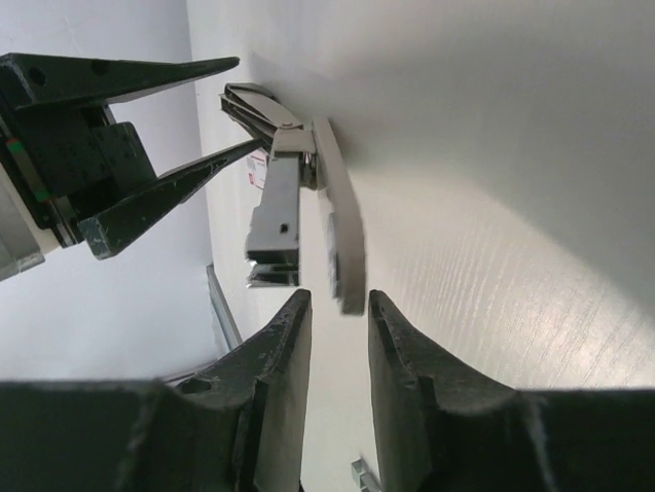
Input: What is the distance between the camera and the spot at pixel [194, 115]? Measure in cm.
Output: 69.7
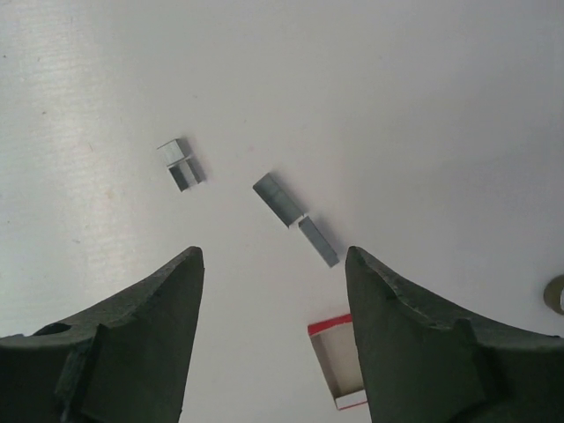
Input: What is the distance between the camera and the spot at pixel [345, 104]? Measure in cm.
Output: 23.0
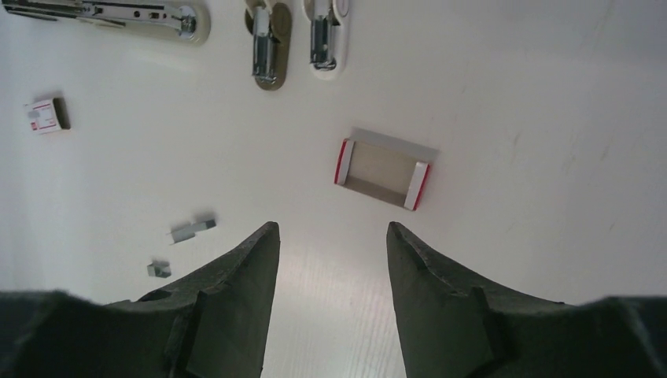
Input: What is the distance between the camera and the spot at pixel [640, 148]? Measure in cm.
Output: 19.4
